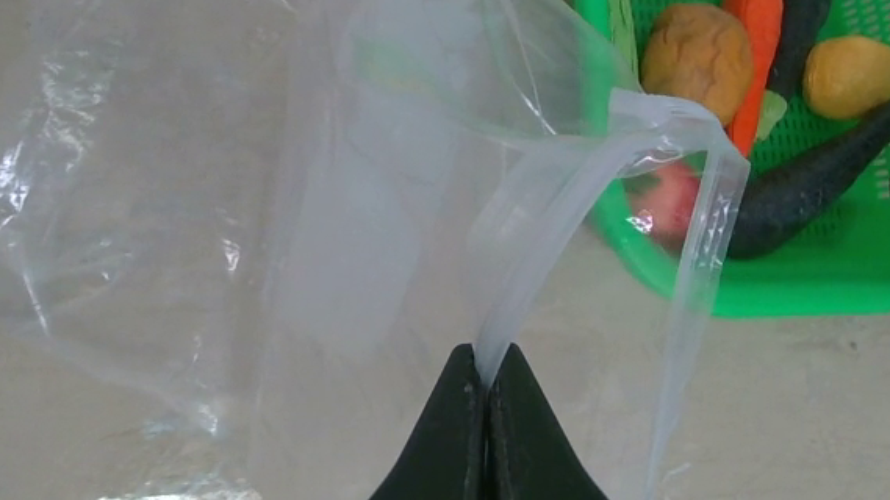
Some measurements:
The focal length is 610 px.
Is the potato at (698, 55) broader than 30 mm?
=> yes
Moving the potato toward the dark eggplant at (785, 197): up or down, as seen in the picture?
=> down
